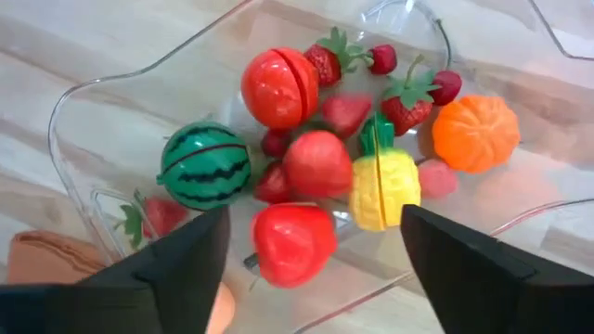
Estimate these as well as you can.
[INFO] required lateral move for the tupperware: left
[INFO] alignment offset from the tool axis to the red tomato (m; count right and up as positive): (-0.020, 0.034)
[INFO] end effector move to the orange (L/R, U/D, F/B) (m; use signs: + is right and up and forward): (0.102, 0.009, 0.089)
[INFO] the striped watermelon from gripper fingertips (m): 0.107
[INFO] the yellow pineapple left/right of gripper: right
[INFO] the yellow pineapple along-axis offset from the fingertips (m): 0.078
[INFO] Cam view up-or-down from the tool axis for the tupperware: up
